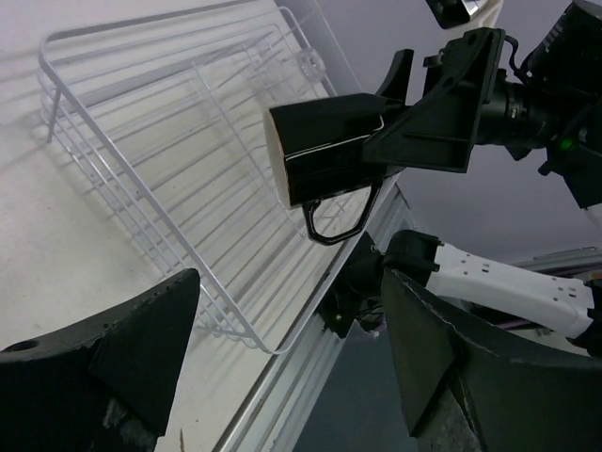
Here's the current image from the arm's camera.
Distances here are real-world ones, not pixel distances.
What's the spatial distance between the point at (37, 127) and the point at (394, 236)?
approx. 0.448 m
How far away from the viewer does the point at (37, 127) sit?
approx. 0.332 m
At what distance from the camera does the point at (472, 24) appear?
approx. 0.300 m
